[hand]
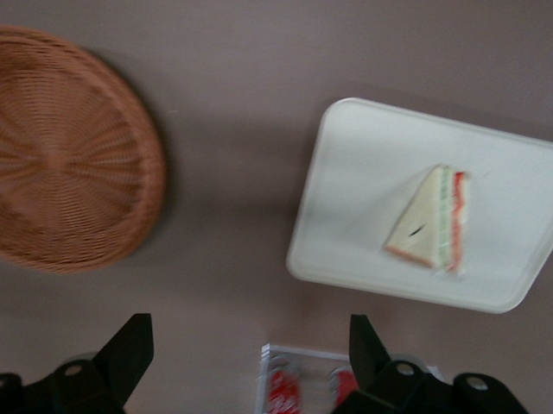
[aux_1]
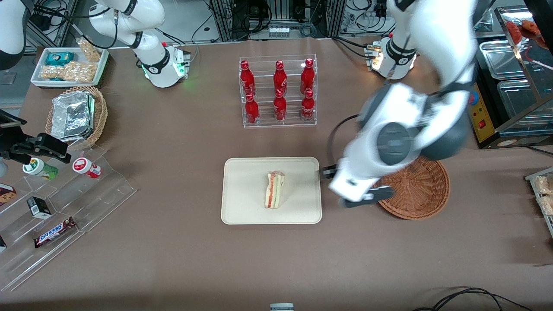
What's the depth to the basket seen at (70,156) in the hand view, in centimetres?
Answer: 43.4
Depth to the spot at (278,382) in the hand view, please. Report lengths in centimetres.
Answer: 53.1
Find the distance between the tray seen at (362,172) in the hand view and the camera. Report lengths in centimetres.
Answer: 44.8
